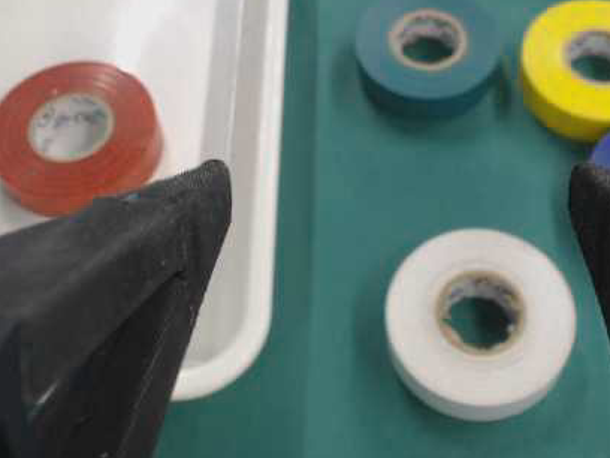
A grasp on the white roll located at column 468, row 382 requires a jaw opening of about 3.0 inches.
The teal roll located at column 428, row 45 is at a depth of 19.0 inches.
